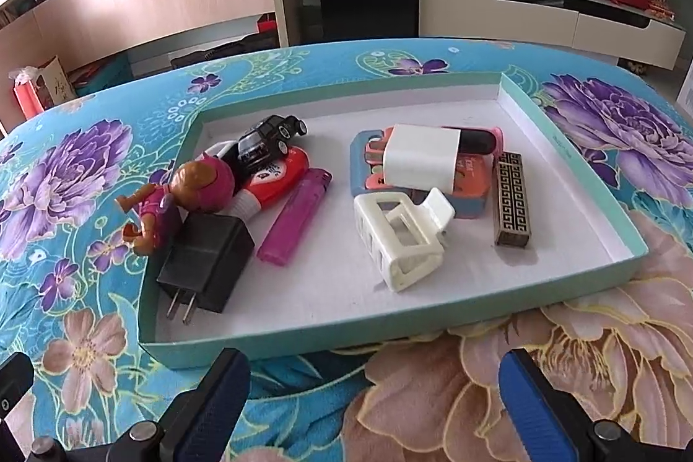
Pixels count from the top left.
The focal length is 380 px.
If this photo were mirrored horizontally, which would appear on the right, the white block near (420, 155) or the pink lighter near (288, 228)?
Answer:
the pink lighter
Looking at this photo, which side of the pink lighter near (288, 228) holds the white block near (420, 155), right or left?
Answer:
right
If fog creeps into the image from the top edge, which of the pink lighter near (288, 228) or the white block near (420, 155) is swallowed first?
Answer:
the white block
